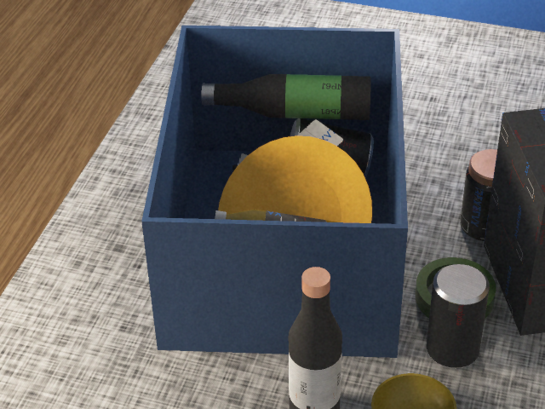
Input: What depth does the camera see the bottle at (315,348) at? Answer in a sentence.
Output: In this image, the depth of the bottle at (315,348) is roughly 1.28 meters.
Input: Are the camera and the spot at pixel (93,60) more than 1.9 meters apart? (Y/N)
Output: Y
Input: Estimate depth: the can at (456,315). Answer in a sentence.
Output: Looking through the camera, the can at (456,315) is about 1.38 meters away.
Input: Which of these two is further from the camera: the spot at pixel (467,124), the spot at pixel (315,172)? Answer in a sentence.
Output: Of the spot at pixel (467,124) and the spot at pixel (315,172), the more distant from the viewpoint is the spot at pixel (467,124).
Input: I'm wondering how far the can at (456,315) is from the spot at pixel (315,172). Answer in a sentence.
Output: The can at (456,315) lies at a distance from the spot at pixel (315,172) of about 0.26 meters.
